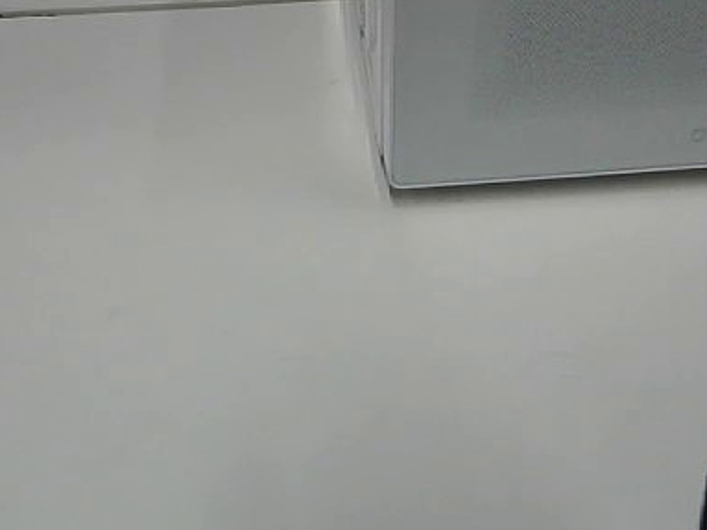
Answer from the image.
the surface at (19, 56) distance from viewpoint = 64.2 cm
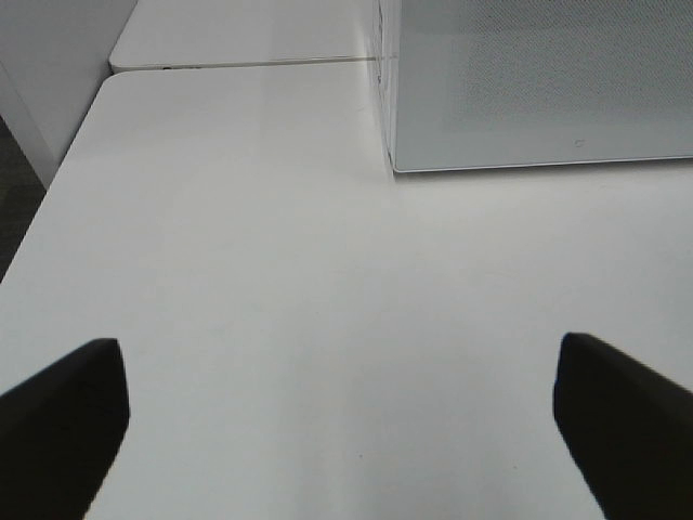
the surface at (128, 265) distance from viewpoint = 47.5 cm
